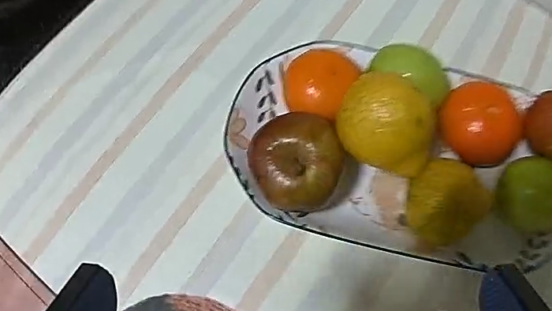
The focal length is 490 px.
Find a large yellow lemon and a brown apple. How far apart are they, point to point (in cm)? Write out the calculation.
Large yellow lemon: at (385, 120), depth ≈ 28.2 cm
Brown apple: at (296, 159), depth ≈ 29.6 cm
Offset across the image ≈ 5.7 cm
Depth offset = 29.6 - 28.2 = 1.4 cm
Distance = √(offset across the image² + depth offset²) = √(5.7² + 1.4²) = 5.9 cm
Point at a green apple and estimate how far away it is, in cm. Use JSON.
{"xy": [535, 192], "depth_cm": 29.6}
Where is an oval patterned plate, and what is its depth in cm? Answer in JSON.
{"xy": [249, 100], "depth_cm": 36.6}
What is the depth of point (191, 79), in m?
0.404
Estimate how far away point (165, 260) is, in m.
0.330
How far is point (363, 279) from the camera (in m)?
0.324
